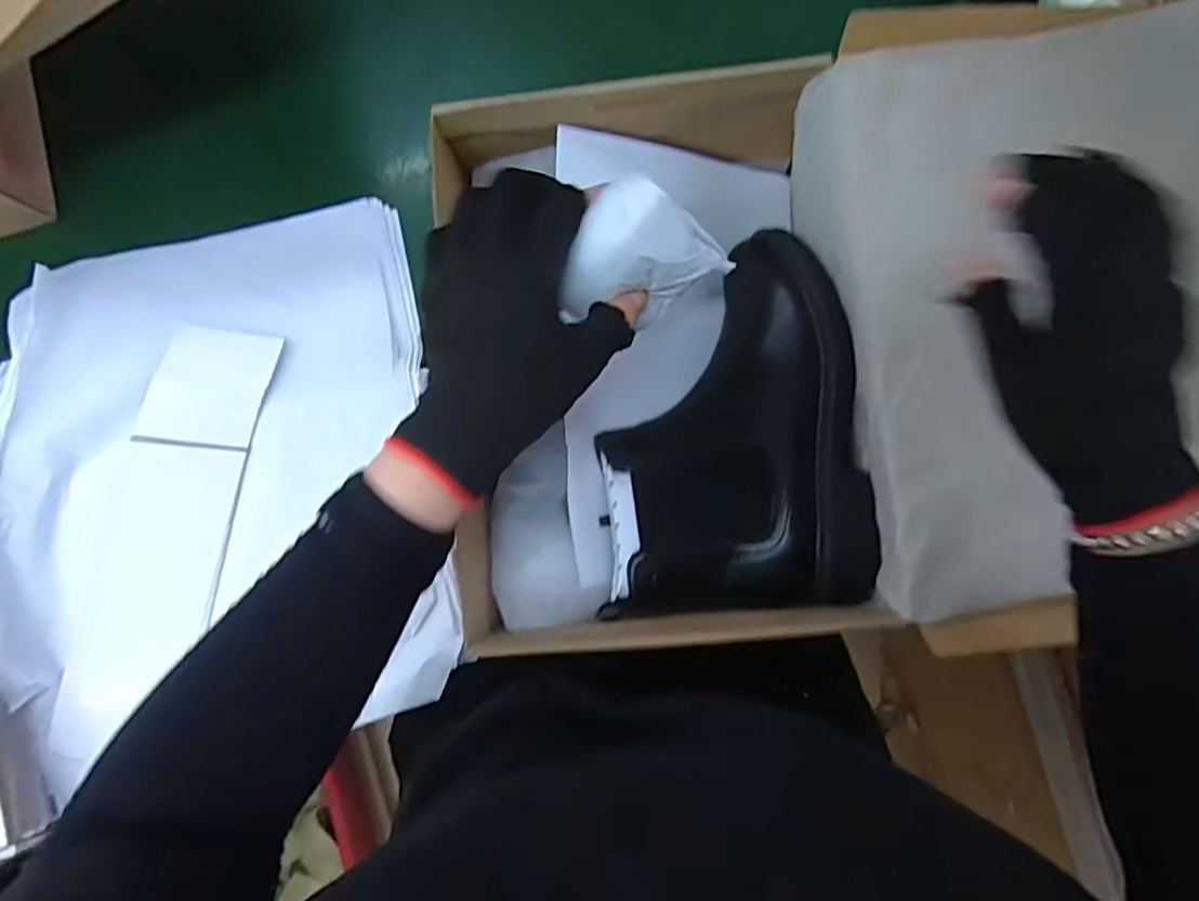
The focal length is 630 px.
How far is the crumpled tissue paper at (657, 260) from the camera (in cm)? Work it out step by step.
Edge pixels: (564, 268), (734, 267)
Real size ≈ 8.5 cm
Apparent size = sqrt((734 - 564)^2 + (268 - 267)^2) = 170 px
Distance = focal length * real size / apparent size = 630 * 8.5 / 170 = 31.5 cm
